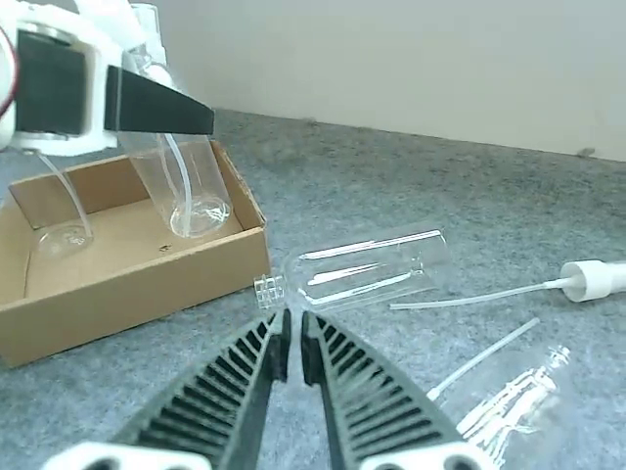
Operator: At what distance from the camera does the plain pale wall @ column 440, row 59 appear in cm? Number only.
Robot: 39.3
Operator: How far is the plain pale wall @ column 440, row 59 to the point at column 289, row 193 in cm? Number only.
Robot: 18.2
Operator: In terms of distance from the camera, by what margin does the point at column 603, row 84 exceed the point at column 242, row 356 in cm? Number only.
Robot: 24.6
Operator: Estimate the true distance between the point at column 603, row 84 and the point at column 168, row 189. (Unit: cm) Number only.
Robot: 34.2
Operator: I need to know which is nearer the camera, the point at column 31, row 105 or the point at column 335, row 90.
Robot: point at column 31, row 105
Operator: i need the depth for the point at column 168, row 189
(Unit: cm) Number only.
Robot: 23.3
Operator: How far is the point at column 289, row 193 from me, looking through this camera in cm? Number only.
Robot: 36.7
